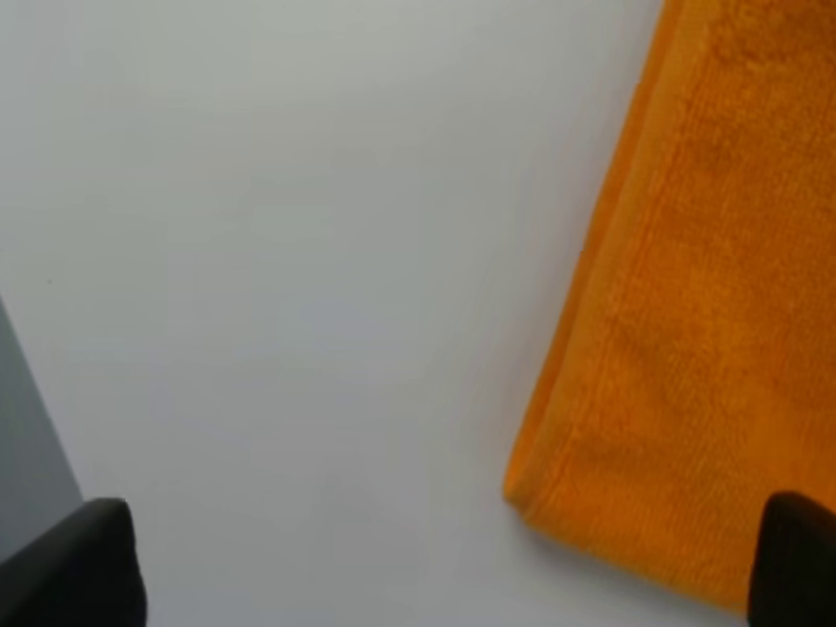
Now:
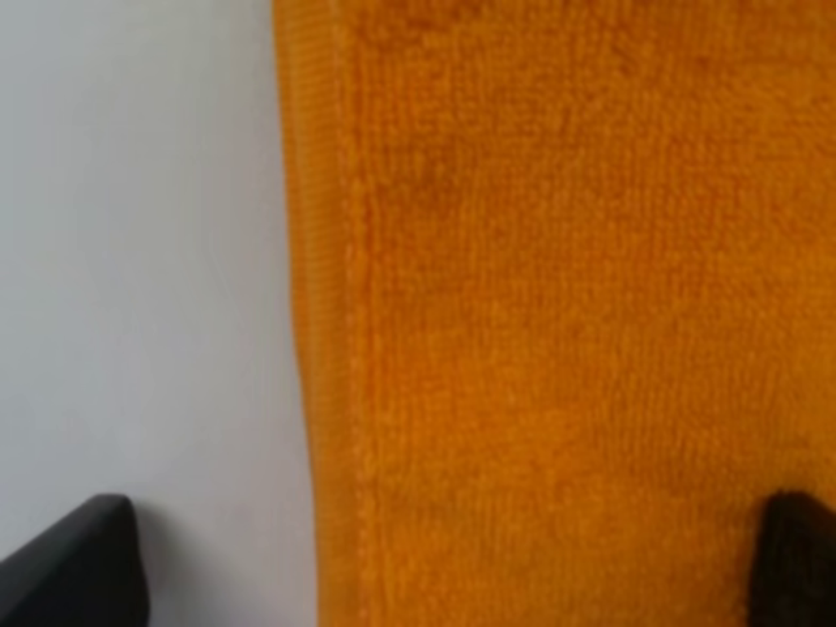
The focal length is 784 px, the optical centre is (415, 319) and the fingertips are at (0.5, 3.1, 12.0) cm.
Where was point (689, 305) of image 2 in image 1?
out of view
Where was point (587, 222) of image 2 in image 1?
[803, 206]
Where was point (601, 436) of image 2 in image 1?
[765, 351]
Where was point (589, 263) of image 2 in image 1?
[797, 233]
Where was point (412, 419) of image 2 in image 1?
[652, 288]
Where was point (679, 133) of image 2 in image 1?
out of view
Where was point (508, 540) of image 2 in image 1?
[679, 389]
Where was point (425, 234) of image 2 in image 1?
[701, 181]
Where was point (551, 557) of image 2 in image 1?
[703, 411]
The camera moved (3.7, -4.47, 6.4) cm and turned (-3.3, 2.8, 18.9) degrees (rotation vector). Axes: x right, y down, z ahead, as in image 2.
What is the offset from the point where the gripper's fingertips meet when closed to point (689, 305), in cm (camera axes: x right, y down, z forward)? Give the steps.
Same point in image 1: out of view, so can't triangulate
Depth by eye ≈ 10.7 cm
Right of the camera = (x - centre x) * depth / focal length = (689 - 415) * 10.7 / 784 = 3.7 cm
Down from the camera = (y - centre y) * depth / focal length = (305 - 319) * 10.7 / 784 = -0.2 cm
From the fingertips = (right, down, depth) - fingertips = (3.7, -0.2, 10.7) - (0.5, 3.1, 12.0) = (3.2, -3.3, -1.3) cm
Between the fingers? no
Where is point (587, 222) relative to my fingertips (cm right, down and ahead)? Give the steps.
Same point in image 1: (803, 206)
Lens distortion: small
Corrected for the turn = (803, 206) rotated by (3.3, -2.8, -18.9) degrees = (698, 50)
Shift in y = 50 - 222 = -172 px
Pixels from centre = 50 - 319 = -269 px
Depth = (focal length * move down - pixels from centre * move ahead) / shift = (784 * (-4.47) - (-269) * 6.4) / (-172) = (-3504.48 - (-1721.6)) / (-172) = -1782.88 / (-172) = 10.4 cm
Right of the camera = (x - centre x) * depth / focal length = (587 - 415) * 10.4 / 784 = 2.3 cm
Down from the camera = (y - centre y) * depth / focal length = (222 - 319) * 10.4 / 784 = -1.3 cm
From the fingertips = (right, down, depth) - fingertips = (2.3, -1.3, 10.4) - (0.5, 3.1, 12.0) = (1.8, -4.4, -1.6) cm
Between the fingers? no
